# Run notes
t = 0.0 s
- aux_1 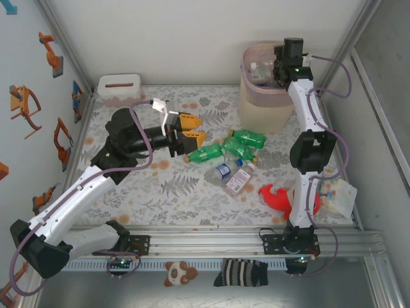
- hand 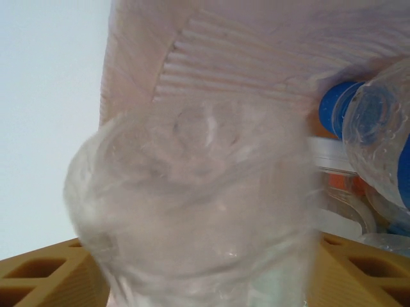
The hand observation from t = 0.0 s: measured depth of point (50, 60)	198 mm
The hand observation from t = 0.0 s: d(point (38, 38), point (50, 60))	16 mm
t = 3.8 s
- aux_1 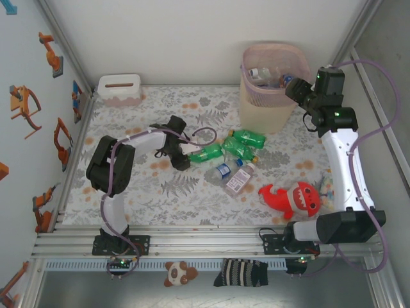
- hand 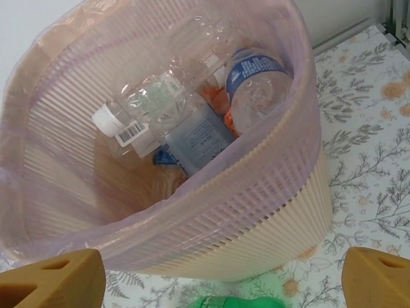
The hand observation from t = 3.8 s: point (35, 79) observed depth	312 mm
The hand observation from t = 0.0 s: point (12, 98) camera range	196 mm
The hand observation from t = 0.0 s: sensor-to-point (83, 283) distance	72 mm
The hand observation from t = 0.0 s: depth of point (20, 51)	187 mm
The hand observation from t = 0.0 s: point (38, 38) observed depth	189 mm
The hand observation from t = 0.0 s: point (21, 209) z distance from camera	233 mm
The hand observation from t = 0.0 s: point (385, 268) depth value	70 mm
